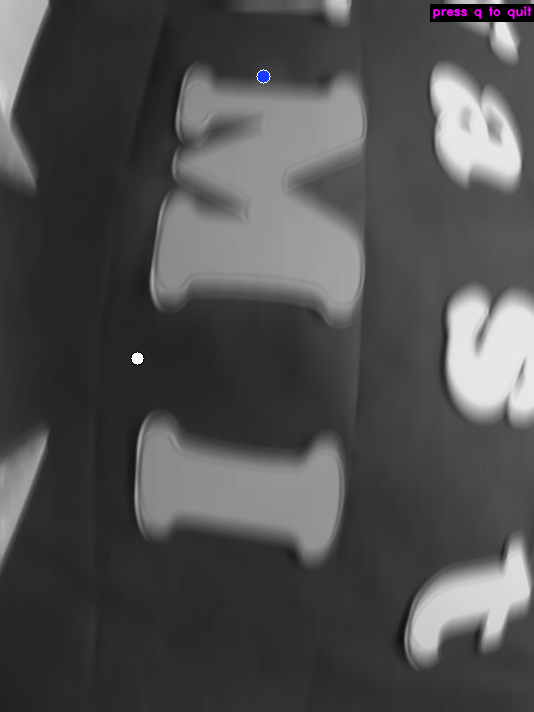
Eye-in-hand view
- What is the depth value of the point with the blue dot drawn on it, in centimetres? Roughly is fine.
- 61 cm
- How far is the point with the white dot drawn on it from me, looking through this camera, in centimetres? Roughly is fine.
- 59 cm
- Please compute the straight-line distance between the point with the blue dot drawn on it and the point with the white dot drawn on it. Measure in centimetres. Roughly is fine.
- 47 cm
